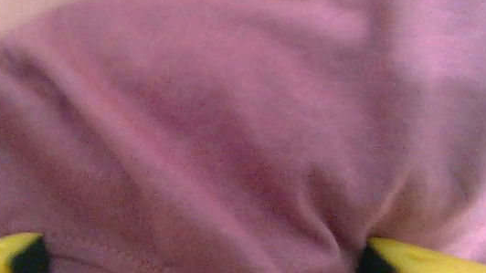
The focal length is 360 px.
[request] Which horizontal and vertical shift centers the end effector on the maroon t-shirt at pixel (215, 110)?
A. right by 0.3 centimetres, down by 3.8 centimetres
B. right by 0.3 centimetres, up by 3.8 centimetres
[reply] B.
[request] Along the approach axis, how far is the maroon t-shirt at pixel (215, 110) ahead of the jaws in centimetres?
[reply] 0.7 centimetres
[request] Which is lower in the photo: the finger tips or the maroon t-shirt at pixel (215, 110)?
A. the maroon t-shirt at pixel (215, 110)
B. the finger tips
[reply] B.
